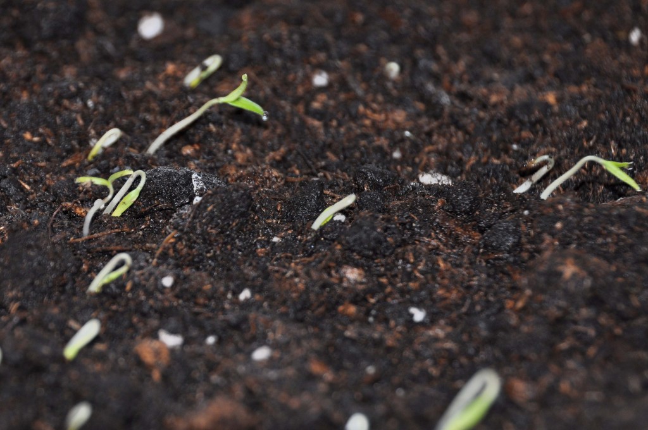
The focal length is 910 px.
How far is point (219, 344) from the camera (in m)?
0.143
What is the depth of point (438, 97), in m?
0.192
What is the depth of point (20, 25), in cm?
20.1
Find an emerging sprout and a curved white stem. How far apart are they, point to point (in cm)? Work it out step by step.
Emerging sprout: at (194, 116), depth: about 17.4 cm
Curved white stem: at (569, 174), depth: about 16.2 cm
Offset across the image: about 7.0 cm
Depth offset = 17.4 - 16.2 = 1.2 cm
Total distance = sqrt(offset across the image^2 + depth offset^2) = sqrt(7.0^2 + 1.2^2) = 7.1 cm
